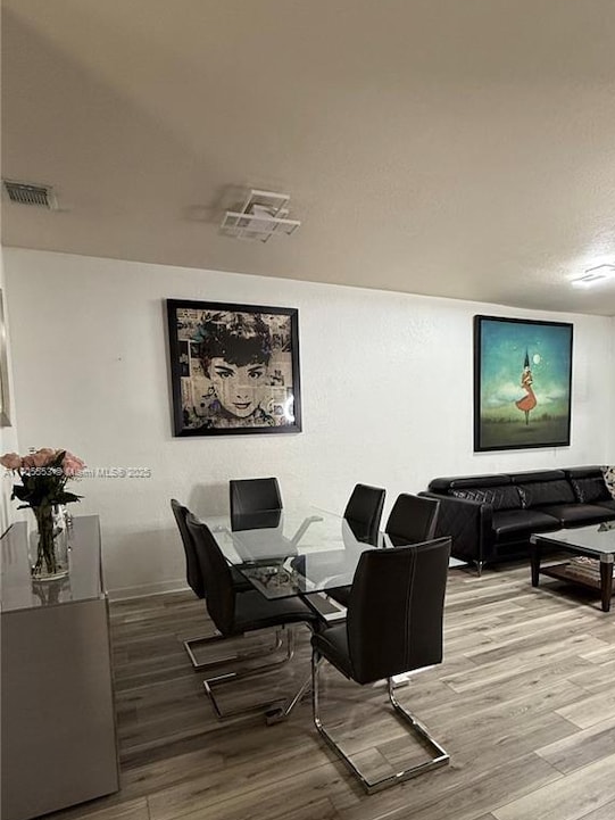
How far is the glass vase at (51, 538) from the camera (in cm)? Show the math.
Edges: (49, 505), (49, 580)
Real span ≈ 30.9 cm
Apparent span = 580 − 505 = 75 px
Focal length ≈ 520 px
Distance from the camera = focal length × real span ÷ apparent span = 520 × 30.9 ÷ 75 = 214.2 cm
